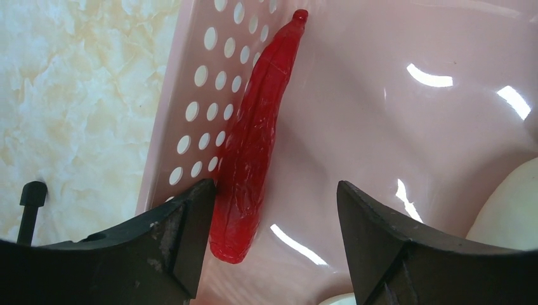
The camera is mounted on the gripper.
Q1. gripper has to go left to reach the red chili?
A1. Yes

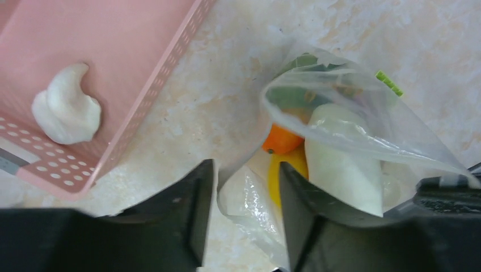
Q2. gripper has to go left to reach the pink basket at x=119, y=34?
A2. Yes

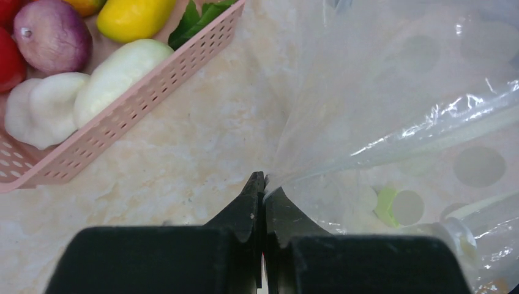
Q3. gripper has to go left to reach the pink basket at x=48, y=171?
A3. Yes

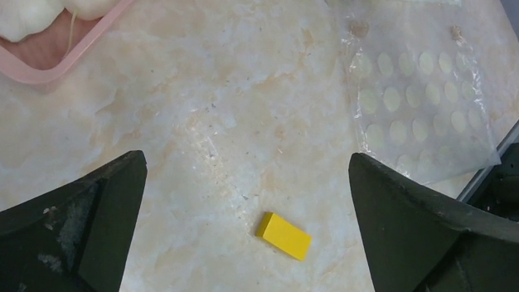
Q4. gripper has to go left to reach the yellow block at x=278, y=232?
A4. No

